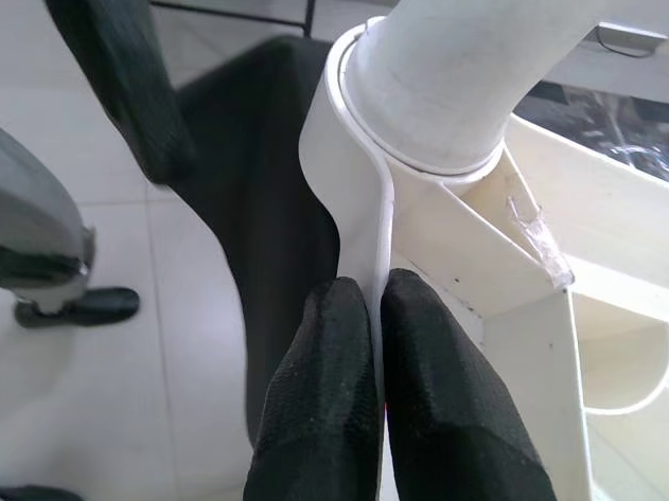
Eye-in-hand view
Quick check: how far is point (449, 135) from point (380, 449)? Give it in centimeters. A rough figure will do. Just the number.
8
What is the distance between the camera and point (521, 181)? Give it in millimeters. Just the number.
133
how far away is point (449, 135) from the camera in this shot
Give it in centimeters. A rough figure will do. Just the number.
11
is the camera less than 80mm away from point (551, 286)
nope
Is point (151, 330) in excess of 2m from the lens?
nope
